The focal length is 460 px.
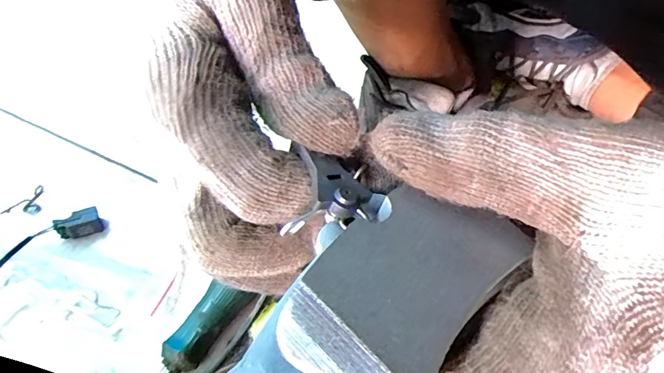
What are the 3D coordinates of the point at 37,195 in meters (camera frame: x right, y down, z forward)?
(-0.232, 0.007, 0.363)

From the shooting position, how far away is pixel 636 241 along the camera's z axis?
0.360ft

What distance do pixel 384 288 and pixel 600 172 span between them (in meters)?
0.062

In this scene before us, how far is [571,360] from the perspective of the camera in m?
0.104

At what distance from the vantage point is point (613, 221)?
0.112m

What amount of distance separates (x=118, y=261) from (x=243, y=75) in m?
0.239

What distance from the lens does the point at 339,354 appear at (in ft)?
0.348

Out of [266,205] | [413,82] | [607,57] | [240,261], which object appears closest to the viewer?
[266,205]

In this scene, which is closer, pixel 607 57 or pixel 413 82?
pixel 413 82

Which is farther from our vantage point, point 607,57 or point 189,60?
point 607,57

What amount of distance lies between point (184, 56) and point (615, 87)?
36.7 centimetres

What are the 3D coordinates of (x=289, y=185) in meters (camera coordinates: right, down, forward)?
(-0.013, 0.000, 0.136)

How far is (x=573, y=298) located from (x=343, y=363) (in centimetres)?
5.7

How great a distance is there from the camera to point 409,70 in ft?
0.876

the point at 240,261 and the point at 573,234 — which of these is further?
the point at 240,261

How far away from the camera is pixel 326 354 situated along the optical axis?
0.349 ft

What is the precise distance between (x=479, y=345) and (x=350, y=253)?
0.131ft

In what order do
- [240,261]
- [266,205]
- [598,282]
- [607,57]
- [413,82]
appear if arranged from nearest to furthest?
[598,282]
[266,205]
[240,261]
[413,82]
[607,57]

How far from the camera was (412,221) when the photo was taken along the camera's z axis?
5.18 inches

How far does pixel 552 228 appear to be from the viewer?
0.119 metres

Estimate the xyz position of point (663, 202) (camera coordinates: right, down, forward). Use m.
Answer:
(0.081, 0.004, 0.111)

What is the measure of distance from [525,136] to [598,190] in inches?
0.87

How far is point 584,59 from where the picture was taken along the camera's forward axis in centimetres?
38.5
